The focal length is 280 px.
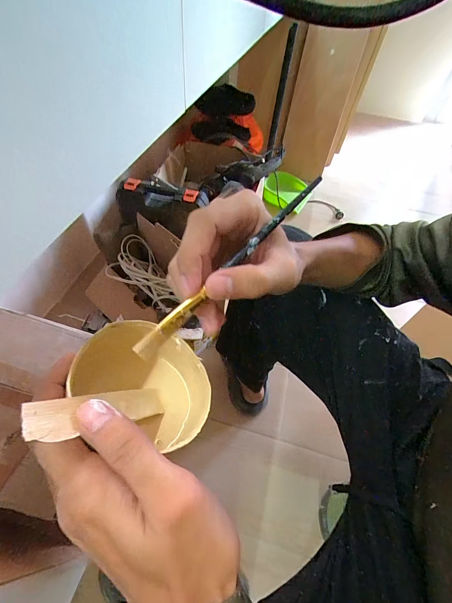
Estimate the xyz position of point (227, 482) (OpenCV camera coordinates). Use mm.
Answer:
(4, 410, 643)

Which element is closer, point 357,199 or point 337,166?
point 337,166

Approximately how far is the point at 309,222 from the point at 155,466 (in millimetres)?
1266

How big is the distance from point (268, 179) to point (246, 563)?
1.183m

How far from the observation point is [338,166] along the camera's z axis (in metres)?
1.404

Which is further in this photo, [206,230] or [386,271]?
[386,271]

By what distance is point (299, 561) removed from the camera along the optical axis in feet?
1.800

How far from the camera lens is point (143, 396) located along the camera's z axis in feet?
0.622

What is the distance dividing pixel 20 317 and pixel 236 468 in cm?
57.4

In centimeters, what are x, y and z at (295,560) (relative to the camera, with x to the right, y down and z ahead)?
(13.5, 50.0, 54.9)

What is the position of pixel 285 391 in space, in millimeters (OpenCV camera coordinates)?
(157, 237, 746)

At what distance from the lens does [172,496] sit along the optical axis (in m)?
0.120

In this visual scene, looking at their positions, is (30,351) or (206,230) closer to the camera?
(206,230)

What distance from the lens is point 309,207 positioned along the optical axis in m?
1.240

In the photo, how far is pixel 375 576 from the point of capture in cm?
27.9

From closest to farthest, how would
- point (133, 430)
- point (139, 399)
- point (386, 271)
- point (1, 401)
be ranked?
1. point (133, 430)
2. point (139, 399)
3. point (386, 271)
4. point (1, 401)

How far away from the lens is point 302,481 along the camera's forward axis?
651 mm

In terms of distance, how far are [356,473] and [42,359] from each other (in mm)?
534

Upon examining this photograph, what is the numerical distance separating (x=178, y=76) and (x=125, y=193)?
0.509 metres

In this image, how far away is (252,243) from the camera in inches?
7.05

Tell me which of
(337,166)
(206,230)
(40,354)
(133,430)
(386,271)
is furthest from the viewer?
(337,166)

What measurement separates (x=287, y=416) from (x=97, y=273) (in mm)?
672

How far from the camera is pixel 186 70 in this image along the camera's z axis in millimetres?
408
